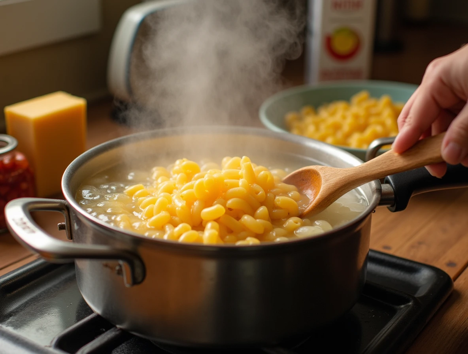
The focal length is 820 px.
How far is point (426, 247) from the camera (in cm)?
67.0
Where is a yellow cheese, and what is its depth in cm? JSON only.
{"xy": [48, 135], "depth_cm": 72.8}
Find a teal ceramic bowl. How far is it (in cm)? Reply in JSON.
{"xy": [323, 96], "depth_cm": 96.3}
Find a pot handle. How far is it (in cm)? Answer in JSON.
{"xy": [59, 247], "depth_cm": 46.4}
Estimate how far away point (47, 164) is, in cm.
73.5
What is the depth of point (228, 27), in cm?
97.0
